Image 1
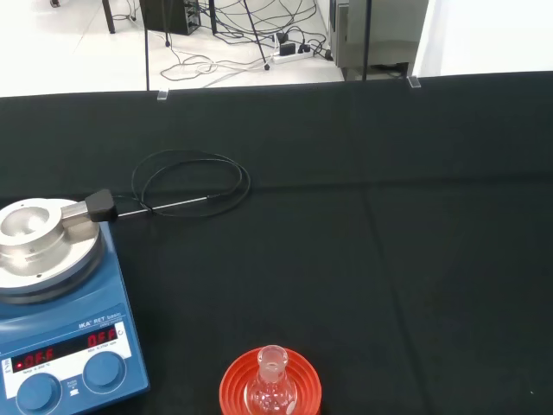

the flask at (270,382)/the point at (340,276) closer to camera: The flask at (270,382).
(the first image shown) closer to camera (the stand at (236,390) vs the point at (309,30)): The stand at (236,390).
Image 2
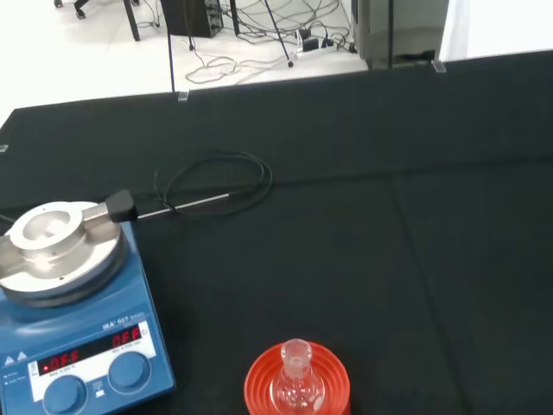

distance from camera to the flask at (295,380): 46 centimetres.
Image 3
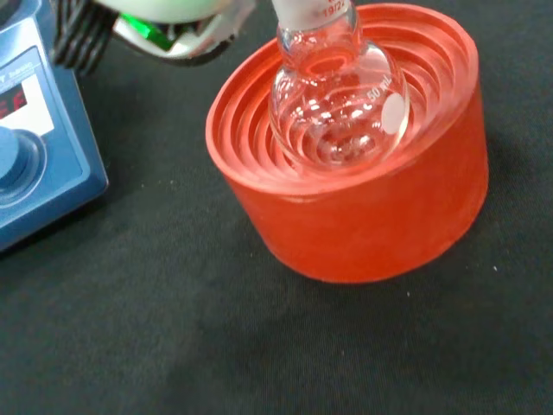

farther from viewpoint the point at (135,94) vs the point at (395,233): The point at (135,94).
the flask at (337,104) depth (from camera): 17 centimetres.
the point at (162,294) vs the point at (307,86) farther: The point at (162,294).
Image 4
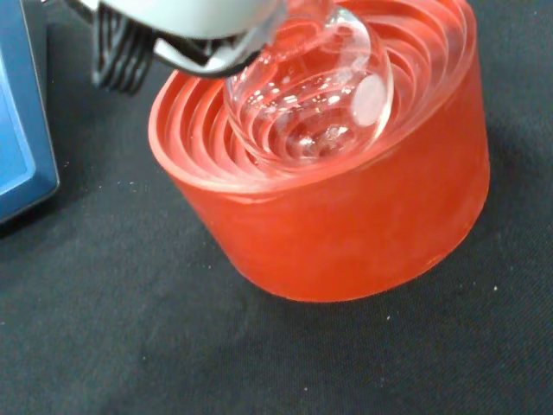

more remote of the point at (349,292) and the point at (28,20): The point at (28,20).
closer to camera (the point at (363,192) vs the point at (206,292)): The point at (363,192).
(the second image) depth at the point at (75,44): 311 centimetres.
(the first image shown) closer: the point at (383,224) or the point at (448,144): The point at (383,224).
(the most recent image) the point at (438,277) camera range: 15 centimetres.
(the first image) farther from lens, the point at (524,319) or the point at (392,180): The point at (392,180).
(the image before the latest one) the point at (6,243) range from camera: 25 centimetres.
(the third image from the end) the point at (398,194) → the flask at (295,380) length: 36 centimetres.
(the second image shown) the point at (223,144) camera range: 88 centimetres.
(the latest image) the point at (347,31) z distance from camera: 14 centimetres.
